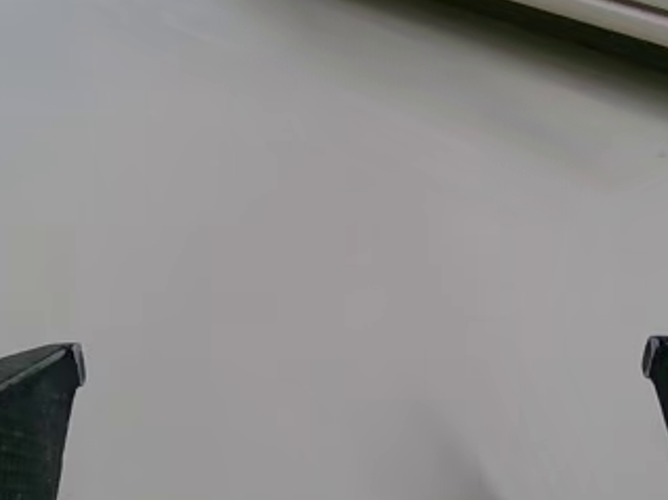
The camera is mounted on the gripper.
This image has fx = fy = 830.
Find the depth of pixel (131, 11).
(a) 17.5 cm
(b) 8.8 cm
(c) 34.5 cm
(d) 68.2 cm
(c)
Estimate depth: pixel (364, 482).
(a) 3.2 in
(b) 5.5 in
(b)
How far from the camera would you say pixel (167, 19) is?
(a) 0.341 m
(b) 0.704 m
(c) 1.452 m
(a)
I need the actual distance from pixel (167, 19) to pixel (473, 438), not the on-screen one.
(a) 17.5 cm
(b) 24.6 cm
(b)
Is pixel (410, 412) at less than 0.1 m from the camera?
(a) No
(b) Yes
(a)
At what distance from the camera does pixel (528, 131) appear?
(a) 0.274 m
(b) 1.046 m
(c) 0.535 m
(a)
